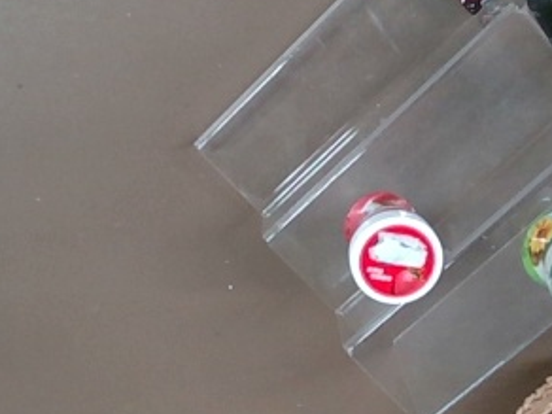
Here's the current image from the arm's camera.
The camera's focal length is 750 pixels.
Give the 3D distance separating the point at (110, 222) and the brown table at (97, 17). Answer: It comes to 15.6 centimeters.
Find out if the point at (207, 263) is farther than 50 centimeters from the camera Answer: yes
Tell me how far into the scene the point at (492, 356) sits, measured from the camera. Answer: Roughly 55.7 centimeters.
